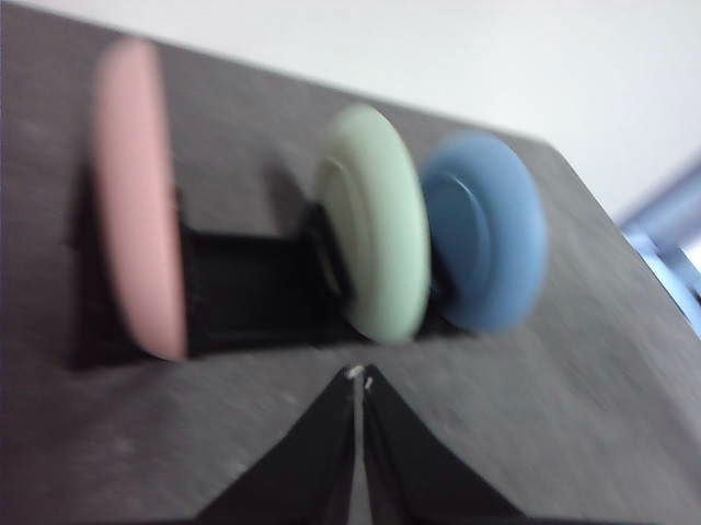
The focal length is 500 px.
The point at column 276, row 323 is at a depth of 43.3 cm.
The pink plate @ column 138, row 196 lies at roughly 22.9 cm from the camera.
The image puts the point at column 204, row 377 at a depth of 37.7 cm.
